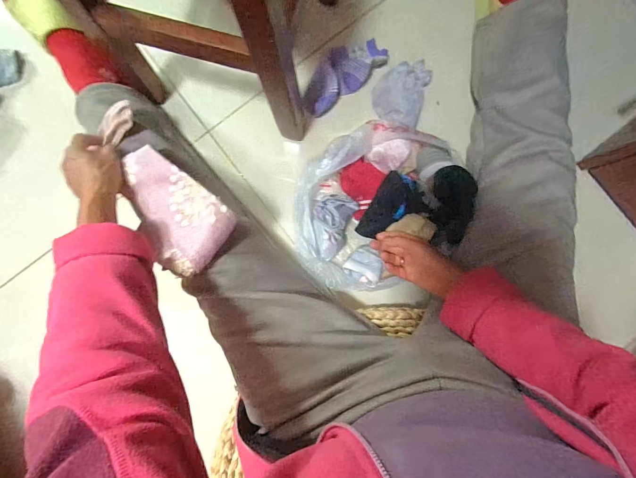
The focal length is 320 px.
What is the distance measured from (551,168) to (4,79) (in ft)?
3.150

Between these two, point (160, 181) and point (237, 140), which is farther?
point (237, 140)

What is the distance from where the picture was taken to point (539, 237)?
480 millimetres

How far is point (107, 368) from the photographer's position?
0.839ft

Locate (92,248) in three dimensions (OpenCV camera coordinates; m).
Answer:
(-0.245, 0.011, 0.352)

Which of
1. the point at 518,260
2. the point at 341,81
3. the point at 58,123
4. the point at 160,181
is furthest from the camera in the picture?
the point at 58,123

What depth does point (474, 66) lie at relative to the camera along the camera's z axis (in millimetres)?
611

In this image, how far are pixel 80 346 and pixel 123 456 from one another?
108 mm

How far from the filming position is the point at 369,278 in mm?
545

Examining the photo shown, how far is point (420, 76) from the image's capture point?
0.596 metres

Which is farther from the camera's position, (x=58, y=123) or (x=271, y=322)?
(x=58, y=123)

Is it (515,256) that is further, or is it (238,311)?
(515,256)

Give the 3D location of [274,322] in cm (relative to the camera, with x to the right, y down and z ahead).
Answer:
(-6.1, 11.8, 45.5)

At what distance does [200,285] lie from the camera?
463 mm

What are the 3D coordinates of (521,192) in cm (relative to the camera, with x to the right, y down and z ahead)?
(31.2, -7.2, 49.7)

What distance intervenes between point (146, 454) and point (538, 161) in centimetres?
58.5

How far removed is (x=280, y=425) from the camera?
435 mm

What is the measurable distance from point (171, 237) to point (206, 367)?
13.03 inches

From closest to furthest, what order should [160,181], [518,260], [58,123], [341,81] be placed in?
[160,181] → [518,260] → [341,81] → [58,123]

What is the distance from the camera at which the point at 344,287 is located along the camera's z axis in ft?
1.871

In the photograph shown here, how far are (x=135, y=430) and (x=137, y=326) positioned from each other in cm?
10.5

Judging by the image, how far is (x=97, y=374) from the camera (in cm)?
24.9

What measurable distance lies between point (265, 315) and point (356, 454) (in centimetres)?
24.0
